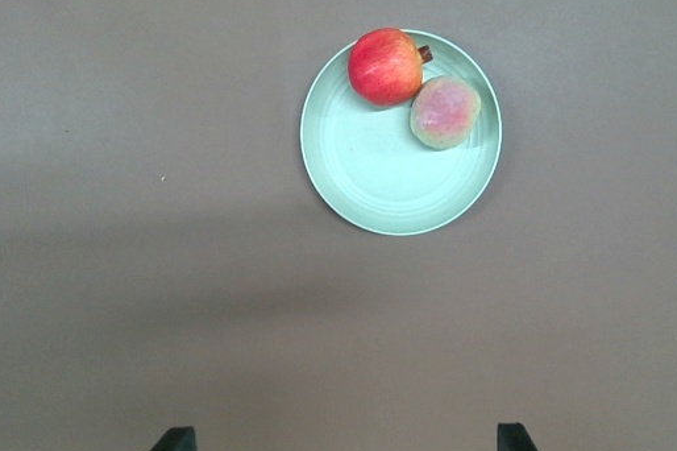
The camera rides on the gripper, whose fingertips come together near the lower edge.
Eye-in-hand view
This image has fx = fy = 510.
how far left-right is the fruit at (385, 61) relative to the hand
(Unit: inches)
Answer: Something like 0.7 inches right.
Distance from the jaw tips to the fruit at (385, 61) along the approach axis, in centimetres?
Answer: Close to 36.9 centimetres.
